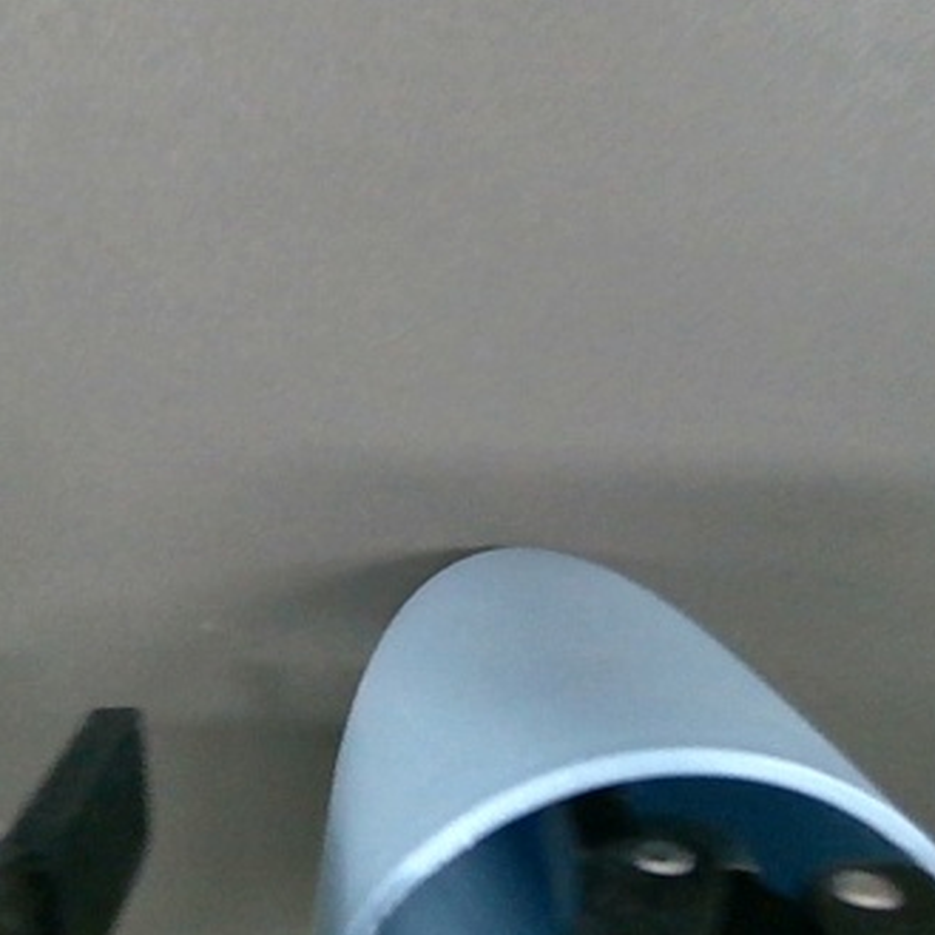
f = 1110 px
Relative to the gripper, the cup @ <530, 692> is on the right.
